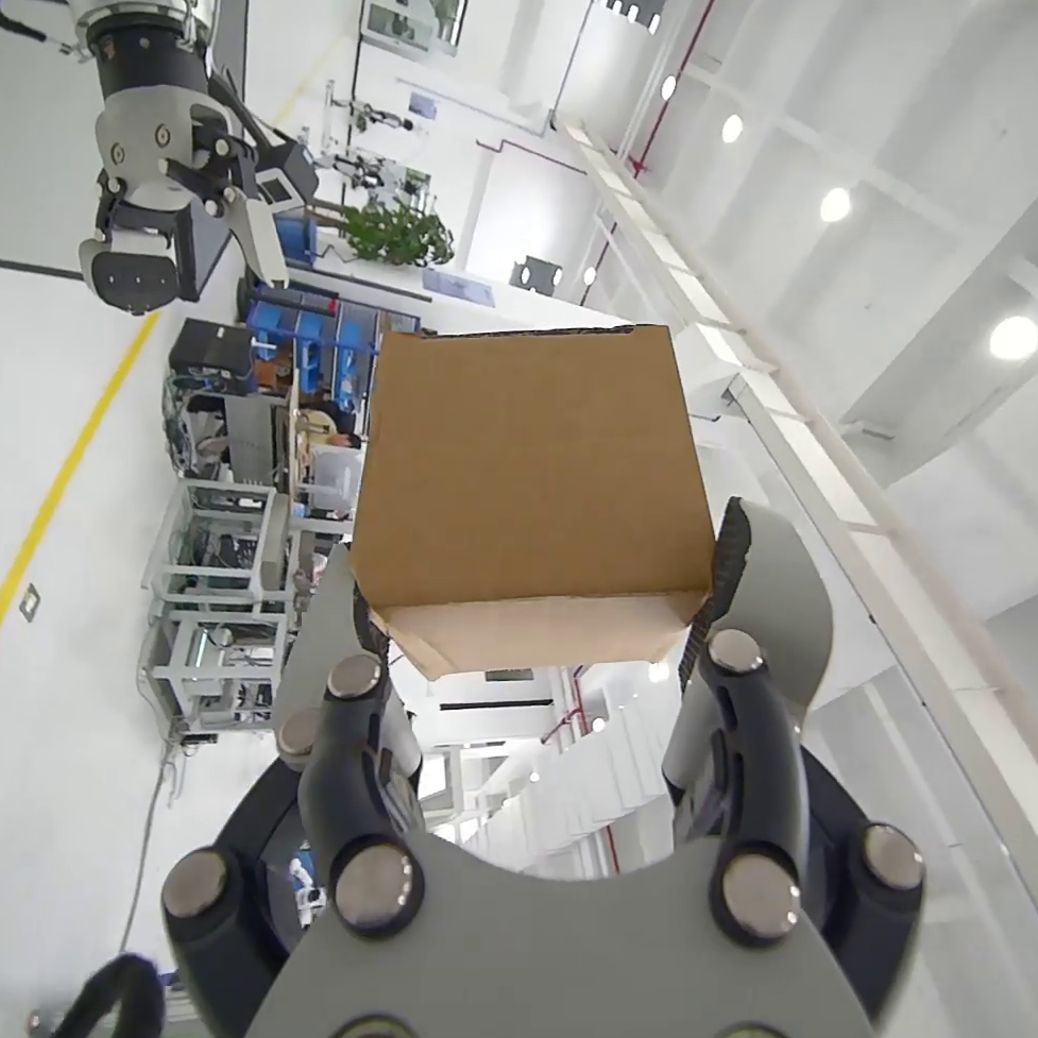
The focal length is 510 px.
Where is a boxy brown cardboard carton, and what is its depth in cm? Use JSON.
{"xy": [535, 520], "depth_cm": 11.5}
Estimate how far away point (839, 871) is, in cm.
7.2
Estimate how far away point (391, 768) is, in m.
0.086
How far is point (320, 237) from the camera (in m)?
4.701
